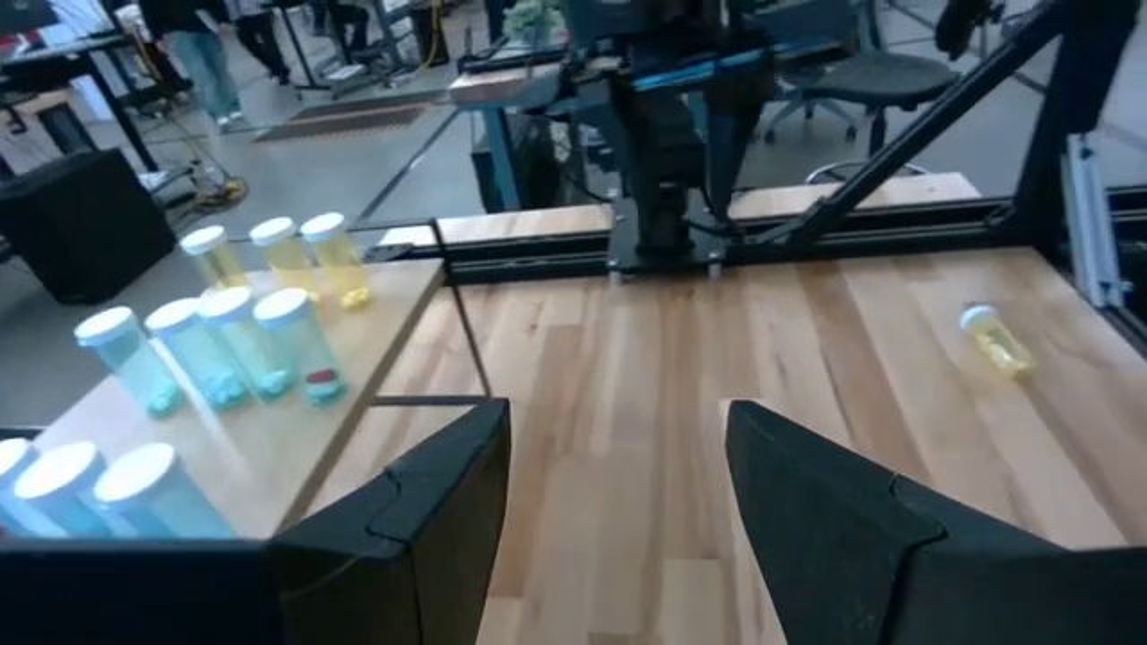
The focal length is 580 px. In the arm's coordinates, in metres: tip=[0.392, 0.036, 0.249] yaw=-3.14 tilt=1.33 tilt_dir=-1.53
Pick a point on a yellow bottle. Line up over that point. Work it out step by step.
Yellow bottle: pixel (273, 235)
Going straight down, the gripper lands: below the image
Gap right in the image ≈ -0.217 m
Gap up in the image ≈ 0.260 m
Image right, in the arm's axes = (cos(yaw), sin(yaw)) = (cos(-3.14), sin(-3.14)) = (-1.000, -0.002)
Image up, in the arm's axes = (-sin(yaw), cos(yaw)) = (0.002, -1.000)
Move = gap right × image right + gap up × image up = -0.217 × (-1.000, -0.002) + 0.260 × (0.002, -1.000) = (0.218, -0.260) m
Target = tip + move = (0.392, 0.036) + (0.218, -0.260) = (0.610, -0.224) m
Distance to move = √(0.218² + (-0.260)²) = 0.339 m
Lined up before the move (within 0.02 m)? 0.339 ≥ 0.02, so no
